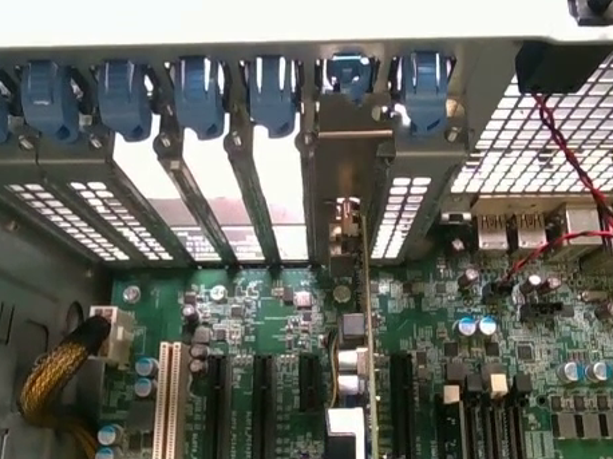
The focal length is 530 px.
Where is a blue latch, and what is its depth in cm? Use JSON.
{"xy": [48, 101], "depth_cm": 13.8}
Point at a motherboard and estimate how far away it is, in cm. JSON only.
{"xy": [566, 398], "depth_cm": 23.3}
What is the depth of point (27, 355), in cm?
19.6
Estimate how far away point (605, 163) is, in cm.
19.7
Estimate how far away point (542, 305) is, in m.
0.23
